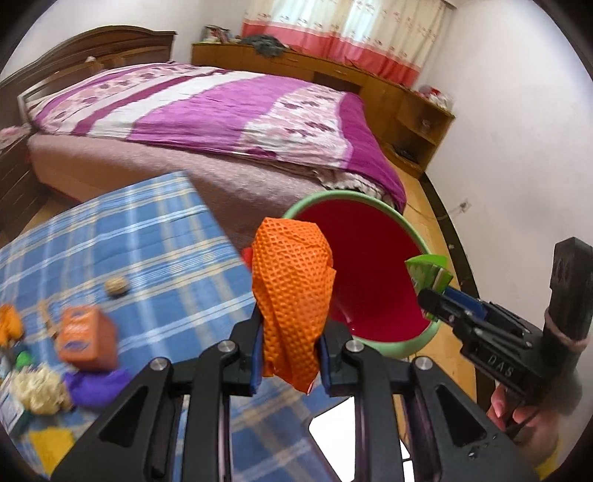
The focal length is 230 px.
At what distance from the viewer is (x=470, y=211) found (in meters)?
1.214

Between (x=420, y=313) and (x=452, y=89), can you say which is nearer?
(x=420, y=313)

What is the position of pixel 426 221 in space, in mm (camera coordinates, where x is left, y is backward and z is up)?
(-1022, -1539, 179)

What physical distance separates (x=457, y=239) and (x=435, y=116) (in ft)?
4.466

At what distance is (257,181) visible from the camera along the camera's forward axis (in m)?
0.552

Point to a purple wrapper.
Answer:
(95, 384)

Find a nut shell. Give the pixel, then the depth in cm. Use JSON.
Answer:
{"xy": [117, 286], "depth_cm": 17.9}

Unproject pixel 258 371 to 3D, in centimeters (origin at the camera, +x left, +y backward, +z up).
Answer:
(1.3, -7.2, -4.5)

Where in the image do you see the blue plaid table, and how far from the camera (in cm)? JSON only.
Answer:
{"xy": [130, 252], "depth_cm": 22.0}

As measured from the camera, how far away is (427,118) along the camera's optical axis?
5.907ft

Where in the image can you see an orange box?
(87, 339)

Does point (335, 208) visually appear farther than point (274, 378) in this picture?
Yes

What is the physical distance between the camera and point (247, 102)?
0.836 meters

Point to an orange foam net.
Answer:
(293, 293)

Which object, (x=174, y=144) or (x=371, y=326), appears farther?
(x=174, y=144)

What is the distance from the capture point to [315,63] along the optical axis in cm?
203.5

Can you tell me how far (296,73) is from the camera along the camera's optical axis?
7.053 ft

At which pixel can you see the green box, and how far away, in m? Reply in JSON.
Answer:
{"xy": [428, 274], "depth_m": 0.162}

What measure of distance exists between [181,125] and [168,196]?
16.77 inches

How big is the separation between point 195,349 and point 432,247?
154.8 cm

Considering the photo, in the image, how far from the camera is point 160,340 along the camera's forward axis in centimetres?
17.1

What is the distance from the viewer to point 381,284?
1.306 ft

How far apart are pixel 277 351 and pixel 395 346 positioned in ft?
0.505
